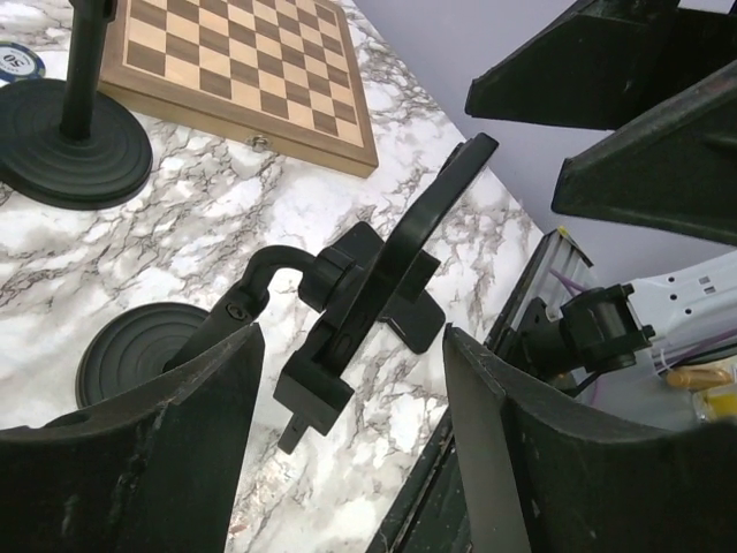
- est. distance the spot at pixel column 255, row 535 to the chessboard @ column 242, row 70: 16.7 inches
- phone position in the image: No phone in this image
- range to the spot at pixel column 399, row 466: 15.6 inches
